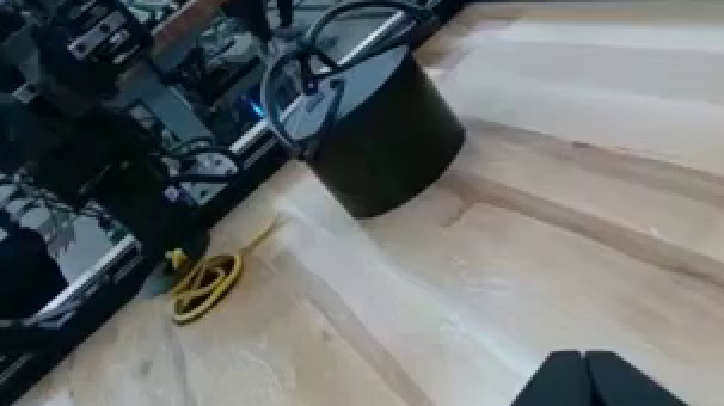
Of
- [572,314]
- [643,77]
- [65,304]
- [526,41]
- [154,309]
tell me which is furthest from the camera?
[65,304]

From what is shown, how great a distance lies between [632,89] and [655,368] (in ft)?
0.73

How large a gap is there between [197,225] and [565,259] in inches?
17.57

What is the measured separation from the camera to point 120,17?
0.58 m

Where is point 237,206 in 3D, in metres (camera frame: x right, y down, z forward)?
(-0.110, 0.005, 0.751)

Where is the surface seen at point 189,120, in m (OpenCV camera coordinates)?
(-0.463, -0.225, 2.322)

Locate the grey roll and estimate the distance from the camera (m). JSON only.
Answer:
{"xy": [378, 139], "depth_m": 0.507}

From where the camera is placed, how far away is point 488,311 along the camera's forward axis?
37.8cm

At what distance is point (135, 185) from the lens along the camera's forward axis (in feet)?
2.32

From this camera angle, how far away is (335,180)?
538 millimetres

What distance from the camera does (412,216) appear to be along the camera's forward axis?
0.51 meters

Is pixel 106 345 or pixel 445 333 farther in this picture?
pixel 106 345

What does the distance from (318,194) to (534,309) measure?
31.7 centimetres

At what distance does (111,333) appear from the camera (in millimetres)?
704

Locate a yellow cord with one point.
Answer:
(201,283)

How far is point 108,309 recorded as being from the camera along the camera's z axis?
2.417 feet

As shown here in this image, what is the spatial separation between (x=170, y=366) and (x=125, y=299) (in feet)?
0.61

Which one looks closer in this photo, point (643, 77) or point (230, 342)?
point (643, 77)

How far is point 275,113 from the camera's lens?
563mm
